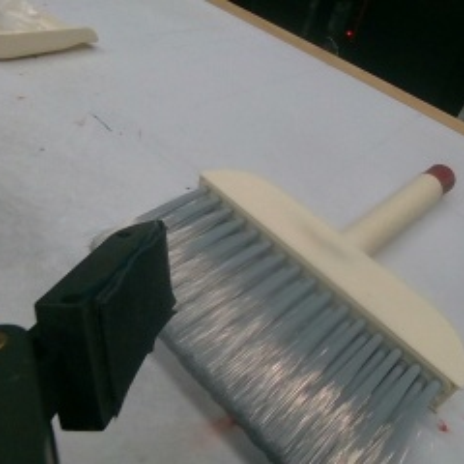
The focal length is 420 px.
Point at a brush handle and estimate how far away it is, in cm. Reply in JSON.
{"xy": [370, 232], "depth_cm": 23.6}
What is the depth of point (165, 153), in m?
0.266
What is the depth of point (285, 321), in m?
0.175
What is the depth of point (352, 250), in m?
0.210
